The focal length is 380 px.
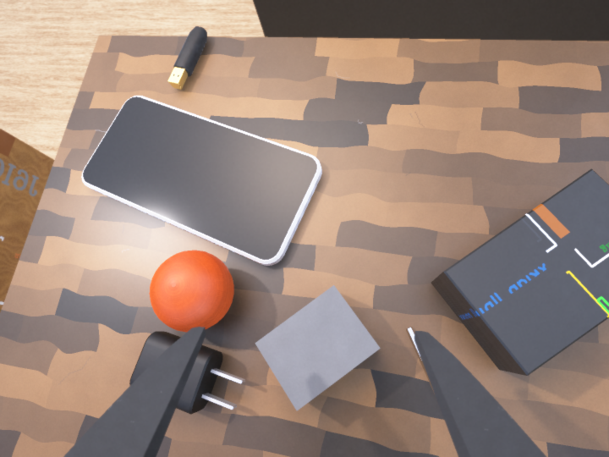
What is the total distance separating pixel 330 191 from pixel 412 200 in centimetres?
4.8

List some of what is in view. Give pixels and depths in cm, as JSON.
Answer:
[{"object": "block", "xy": [316, 347], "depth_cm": 17.8}, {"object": "plug", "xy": [198, 377], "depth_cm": 18.7}, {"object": "box", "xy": [537, 279], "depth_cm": 16.4}, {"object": "ball", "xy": [191, 290], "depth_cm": 18.1}, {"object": "phone", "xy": [205, 178], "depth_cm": 23.5}]

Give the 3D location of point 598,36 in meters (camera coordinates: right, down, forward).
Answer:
(0.455, -0.297, 0.588)

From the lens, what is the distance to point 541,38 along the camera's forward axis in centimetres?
60.7

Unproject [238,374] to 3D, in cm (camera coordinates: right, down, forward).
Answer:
(-3.6, 8.0, 20.7)

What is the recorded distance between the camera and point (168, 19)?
1450 mm

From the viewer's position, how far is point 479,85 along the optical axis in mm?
234

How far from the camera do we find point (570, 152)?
21.3 cm

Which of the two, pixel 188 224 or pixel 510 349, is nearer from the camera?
pixel 510 349

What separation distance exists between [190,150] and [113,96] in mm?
86

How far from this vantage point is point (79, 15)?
60.25 inches

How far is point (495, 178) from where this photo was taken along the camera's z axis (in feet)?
0.707

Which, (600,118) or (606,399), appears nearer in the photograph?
(606,399)

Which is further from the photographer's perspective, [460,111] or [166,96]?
[166,96]

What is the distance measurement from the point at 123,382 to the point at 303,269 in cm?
12.0

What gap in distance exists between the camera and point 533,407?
0.182 metres

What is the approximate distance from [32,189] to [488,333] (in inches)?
26.37

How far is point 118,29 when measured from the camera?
4.843 feet
